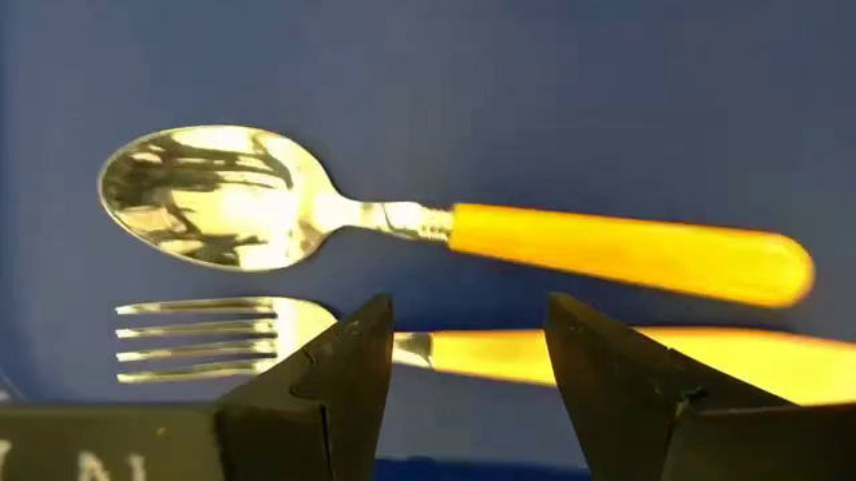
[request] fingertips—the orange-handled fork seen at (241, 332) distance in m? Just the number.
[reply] 0.080
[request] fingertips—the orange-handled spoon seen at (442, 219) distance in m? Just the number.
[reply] 0.035
